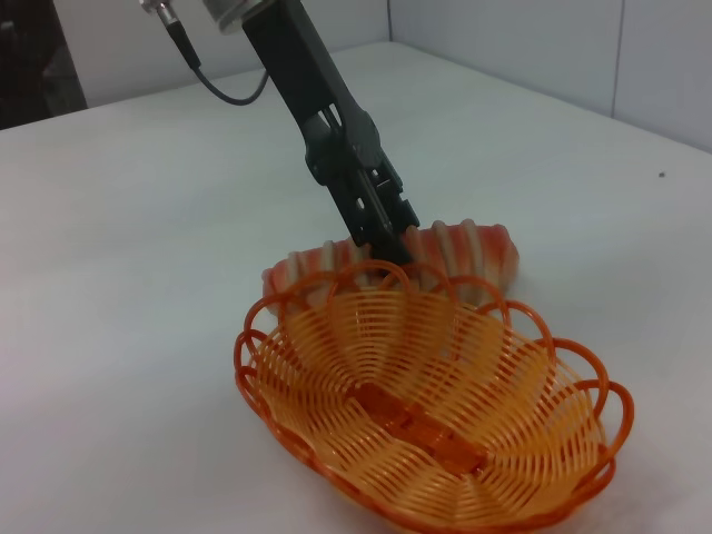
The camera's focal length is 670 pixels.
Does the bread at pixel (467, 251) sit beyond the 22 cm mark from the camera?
Yes.
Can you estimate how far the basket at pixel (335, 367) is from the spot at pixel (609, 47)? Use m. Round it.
Around 0.42 m.
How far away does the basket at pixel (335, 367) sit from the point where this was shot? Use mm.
Around 334 mm.
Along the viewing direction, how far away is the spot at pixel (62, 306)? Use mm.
Around 439 mm.
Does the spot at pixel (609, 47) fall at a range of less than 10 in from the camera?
No.
